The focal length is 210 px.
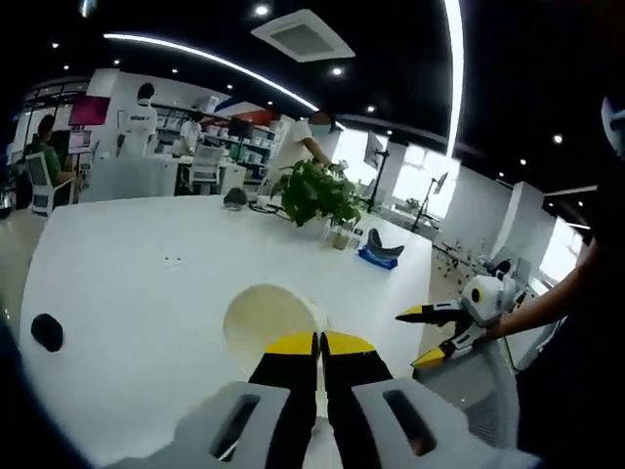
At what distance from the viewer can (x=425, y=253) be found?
1.259 metres

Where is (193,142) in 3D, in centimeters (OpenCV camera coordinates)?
(-227.9, -168.5, 305.6)

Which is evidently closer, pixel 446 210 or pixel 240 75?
pixel 240 75

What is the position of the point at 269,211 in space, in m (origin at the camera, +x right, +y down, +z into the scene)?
(-0.261, -0.118, 1.094)

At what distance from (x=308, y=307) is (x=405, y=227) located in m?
3.569

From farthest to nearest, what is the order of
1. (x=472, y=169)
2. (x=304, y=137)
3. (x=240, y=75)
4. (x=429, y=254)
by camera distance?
1. (x=472, y=169)
2. (x=240, y=75)
3. (x=304, y=137)
4. (x=429, y=254)

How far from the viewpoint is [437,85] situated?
2.294 meters

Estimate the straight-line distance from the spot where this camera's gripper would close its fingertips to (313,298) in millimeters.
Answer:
402

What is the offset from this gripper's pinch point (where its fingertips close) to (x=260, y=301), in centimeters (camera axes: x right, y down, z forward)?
(-3.5, -0.6, 0.3)

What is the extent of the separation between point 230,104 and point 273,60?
2.302 meters

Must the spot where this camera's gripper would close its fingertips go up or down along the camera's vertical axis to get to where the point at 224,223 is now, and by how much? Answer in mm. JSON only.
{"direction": "up", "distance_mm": 92}

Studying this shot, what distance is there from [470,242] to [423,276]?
488.0 cm

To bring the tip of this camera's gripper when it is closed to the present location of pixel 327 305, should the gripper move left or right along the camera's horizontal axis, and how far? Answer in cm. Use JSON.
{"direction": "right", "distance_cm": 2.8}

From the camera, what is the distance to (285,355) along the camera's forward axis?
83 mm

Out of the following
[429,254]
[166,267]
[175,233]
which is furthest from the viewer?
[429,254]

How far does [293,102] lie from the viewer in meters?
5.184

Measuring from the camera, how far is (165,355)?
0.719 ft

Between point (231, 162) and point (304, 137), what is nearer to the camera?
point (304, 137)

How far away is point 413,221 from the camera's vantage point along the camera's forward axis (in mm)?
3250

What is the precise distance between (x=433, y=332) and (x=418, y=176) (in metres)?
4.529

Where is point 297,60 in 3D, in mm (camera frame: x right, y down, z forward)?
(-281, -2441, 2146)

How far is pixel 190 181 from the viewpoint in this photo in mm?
2401

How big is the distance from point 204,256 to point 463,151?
18.363 feet

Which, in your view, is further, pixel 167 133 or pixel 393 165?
pixel 393 165

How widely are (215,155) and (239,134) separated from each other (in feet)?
4.024

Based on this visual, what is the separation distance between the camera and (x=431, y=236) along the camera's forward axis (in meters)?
3.081

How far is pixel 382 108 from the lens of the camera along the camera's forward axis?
13.543 feet
